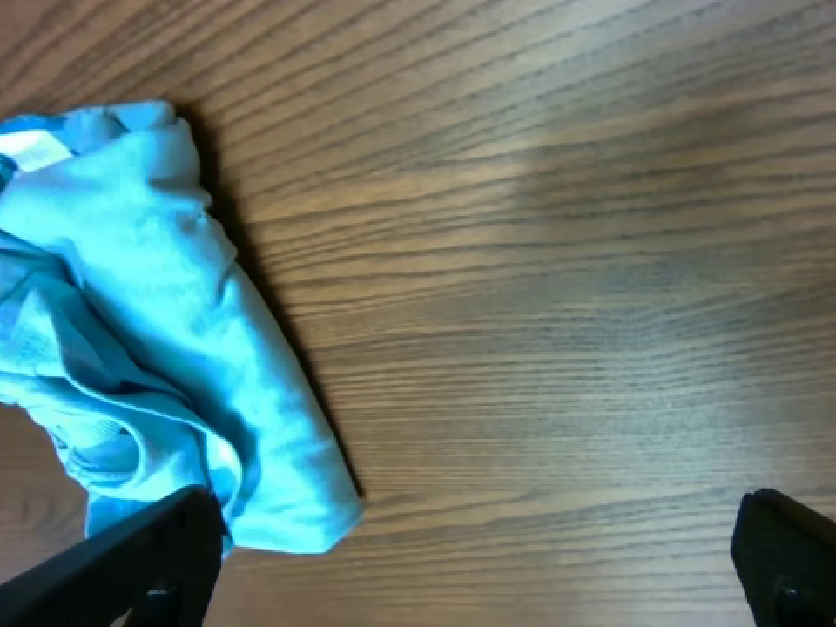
Q1. does the fabric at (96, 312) fall within 10 centimetres of gripper tips
Yes or no?
A1. No

